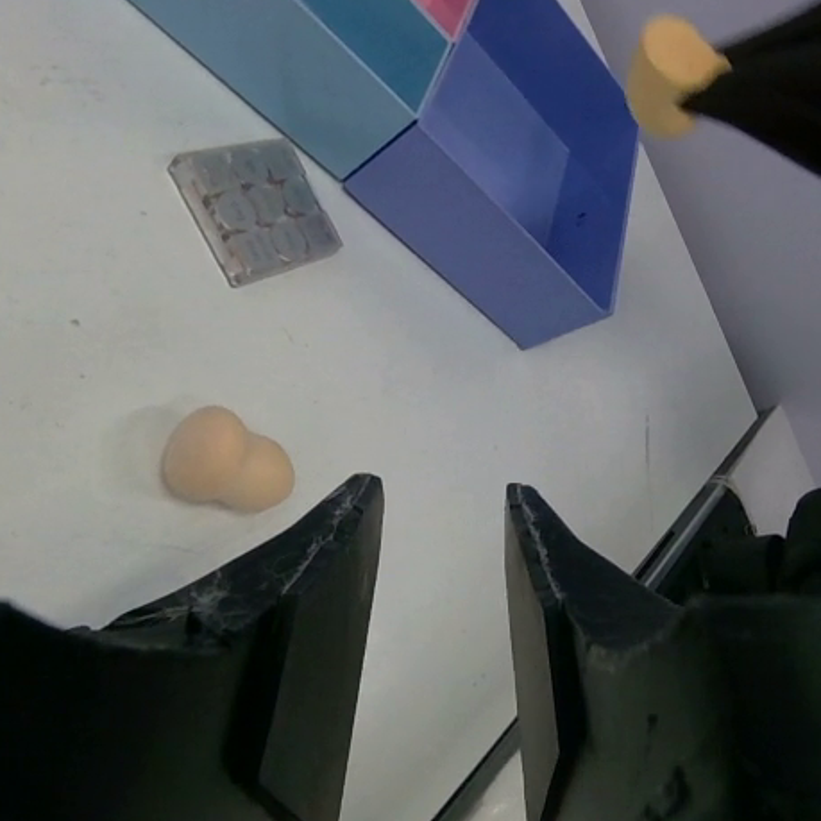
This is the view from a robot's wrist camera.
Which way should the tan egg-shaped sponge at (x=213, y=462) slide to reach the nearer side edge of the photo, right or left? left
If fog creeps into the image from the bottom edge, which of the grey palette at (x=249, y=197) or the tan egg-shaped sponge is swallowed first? the tan egg-shaped sponge
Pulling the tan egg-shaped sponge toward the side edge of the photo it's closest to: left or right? left
